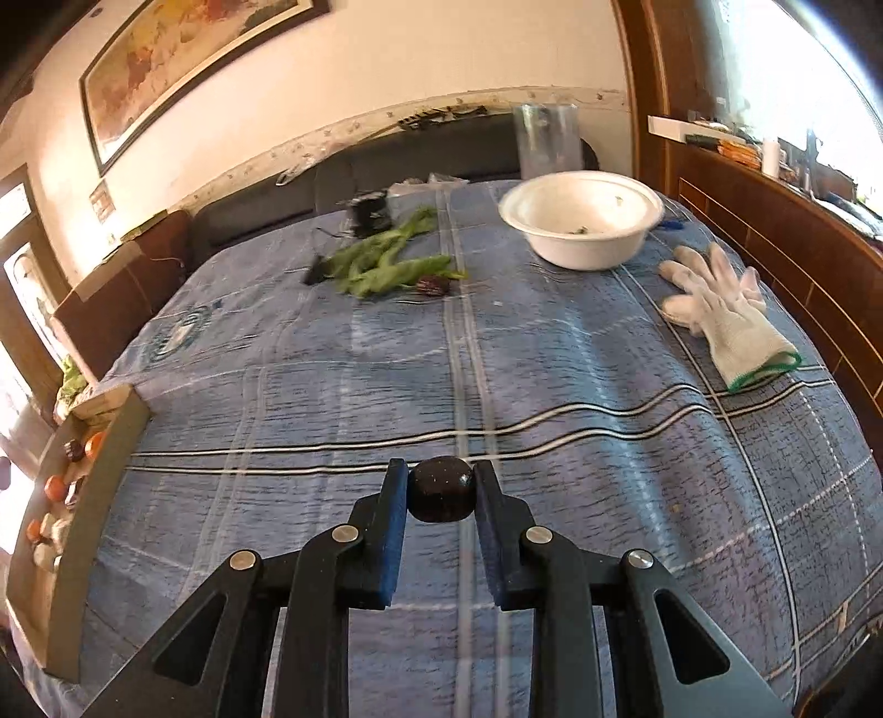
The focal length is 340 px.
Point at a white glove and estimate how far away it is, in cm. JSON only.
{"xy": [723, 310], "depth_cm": 16.4}
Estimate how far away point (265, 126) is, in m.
1.10
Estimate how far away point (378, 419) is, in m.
0.19
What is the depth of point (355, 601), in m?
0.06
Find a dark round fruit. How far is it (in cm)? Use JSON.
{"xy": [440, 496], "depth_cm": 10.7}
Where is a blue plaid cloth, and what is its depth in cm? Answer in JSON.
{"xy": [552, 359], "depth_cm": 18.9}
